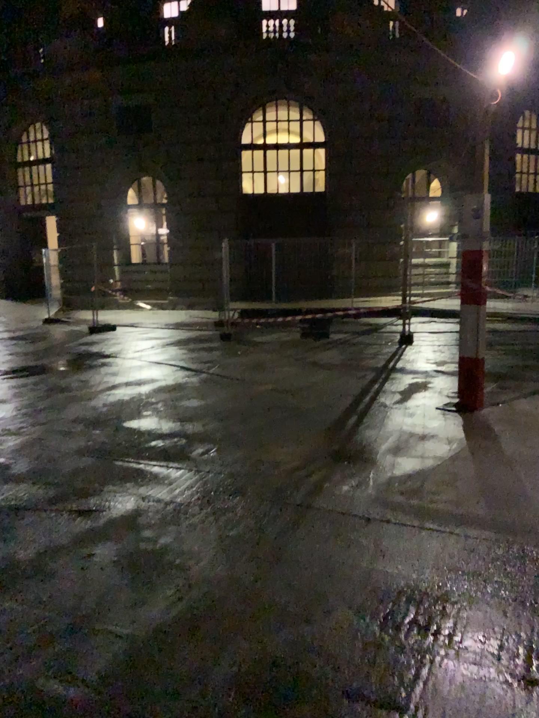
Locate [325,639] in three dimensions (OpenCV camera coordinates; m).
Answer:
(0.21, 1.07, 2.22)

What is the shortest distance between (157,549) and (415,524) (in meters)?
1.35

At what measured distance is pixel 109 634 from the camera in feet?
7.38

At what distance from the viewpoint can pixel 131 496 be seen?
11.7ft

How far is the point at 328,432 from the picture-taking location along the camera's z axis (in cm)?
489

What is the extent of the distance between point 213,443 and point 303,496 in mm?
1218

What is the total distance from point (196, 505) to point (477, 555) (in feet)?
5.05

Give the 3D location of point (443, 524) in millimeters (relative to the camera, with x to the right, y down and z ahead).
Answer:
(931, 922, 3180)

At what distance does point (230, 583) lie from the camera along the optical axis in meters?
2.61

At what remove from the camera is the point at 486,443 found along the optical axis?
4586 millimetres

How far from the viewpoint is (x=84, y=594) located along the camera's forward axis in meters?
2.52

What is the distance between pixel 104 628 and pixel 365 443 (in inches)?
107

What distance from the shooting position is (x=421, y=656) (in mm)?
2131

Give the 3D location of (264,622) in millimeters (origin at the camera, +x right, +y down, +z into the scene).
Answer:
(-17, 1055, 2324)

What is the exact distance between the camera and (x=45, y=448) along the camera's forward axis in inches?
175

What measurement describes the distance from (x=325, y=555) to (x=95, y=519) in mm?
1285

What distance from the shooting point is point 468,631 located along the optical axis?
7.46 feet
